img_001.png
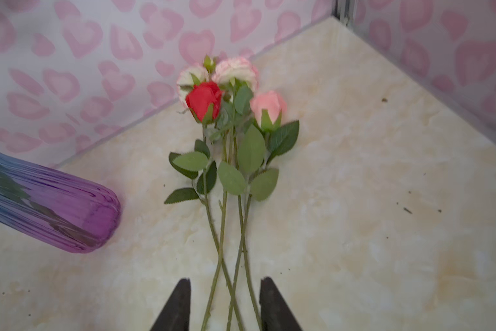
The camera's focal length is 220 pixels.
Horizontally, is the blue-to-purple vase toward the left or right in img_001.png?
left

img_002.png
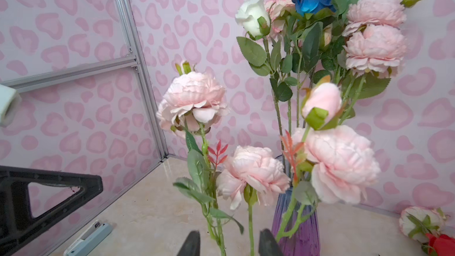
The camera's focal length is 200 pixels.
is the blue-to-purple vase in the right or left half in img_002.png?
right

